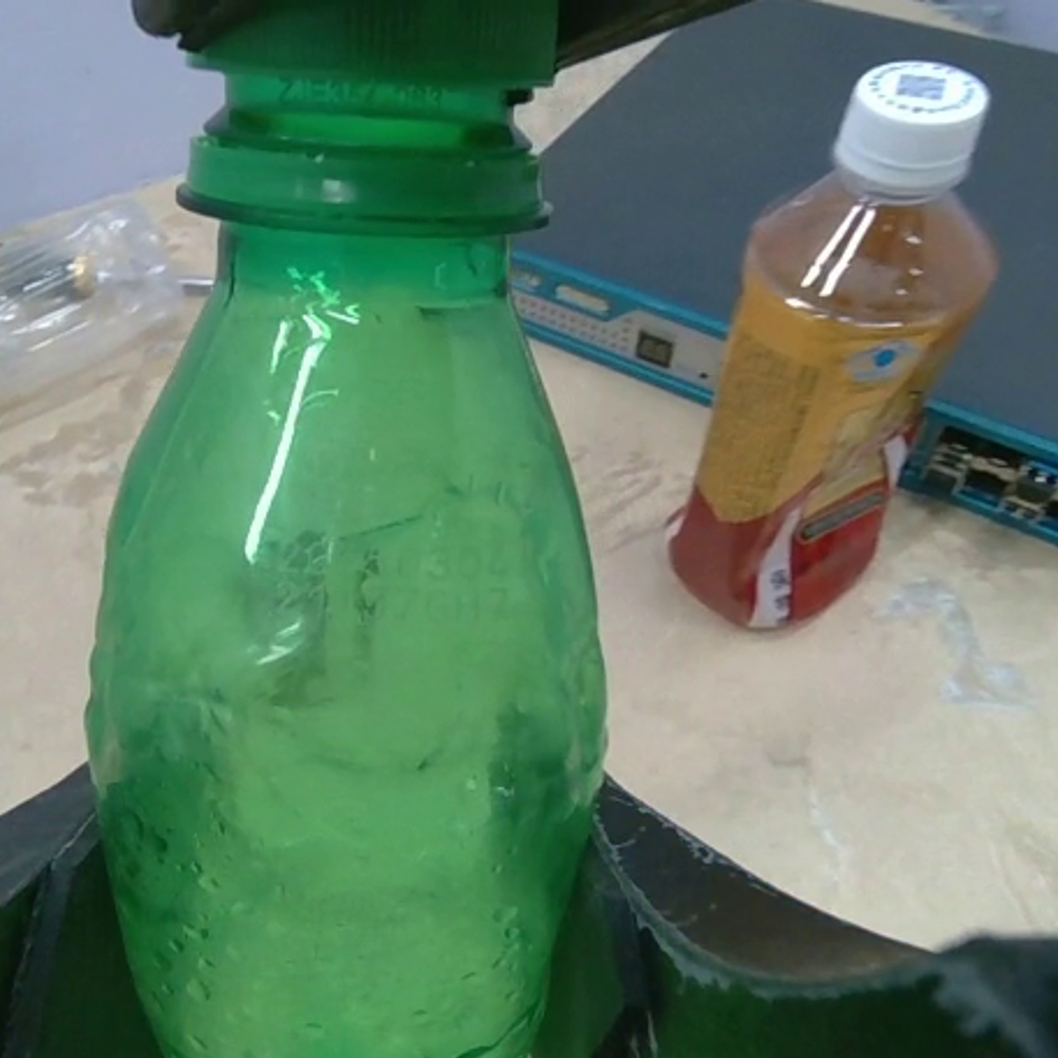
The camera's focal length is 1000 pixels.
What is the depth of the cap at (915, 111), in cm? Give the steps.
Physical size ≈ 3.2 cm
Edge pixels: (890, 190), (932, 63)
Size in pixels = √((932 − 890)² + (190 − 63)²) = 134 px
Distance = focal length × physical size ÷ size in pixels = 1000 × 3.2 ÷ 134 = 23.9 cm
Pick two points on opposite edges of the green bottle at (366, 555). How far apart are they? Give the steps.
Physical size ≈ 4.4 cm
Edge pixels: (107, 555), (589, 555)
Size in pixels = 589 − 107 = 482 px
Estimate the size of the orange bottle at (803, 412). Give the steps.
Physical size ≈ 17.8 cm
Edge pixels: (717, 611), (954, 68)
Size in pixels = √((954 − 717)² + (611 − 68)²) = 592 px
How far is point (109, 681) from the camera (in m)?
0.092
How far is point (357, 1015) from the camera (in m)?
0.091
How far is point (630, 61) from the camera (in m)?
0.618
